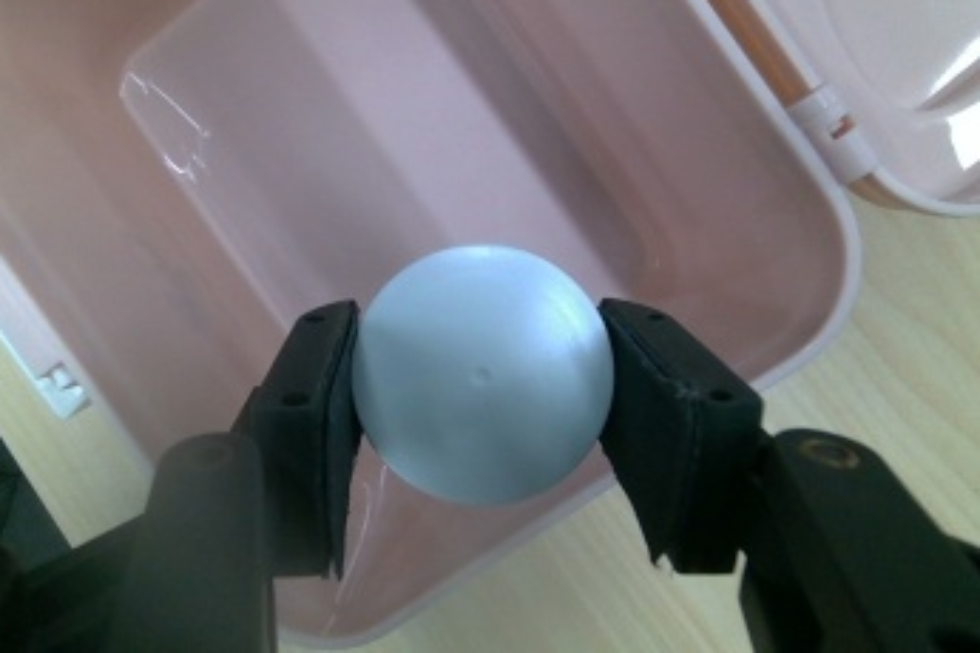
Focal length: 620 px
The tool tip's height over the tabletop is 147 millimetres.
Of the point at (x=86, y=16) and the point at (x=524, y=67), the point at (x=86, y=16) is higher.
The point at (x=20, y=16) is 60 millimetres above the tabletop.
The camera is 259 millimetres above the tabletop.
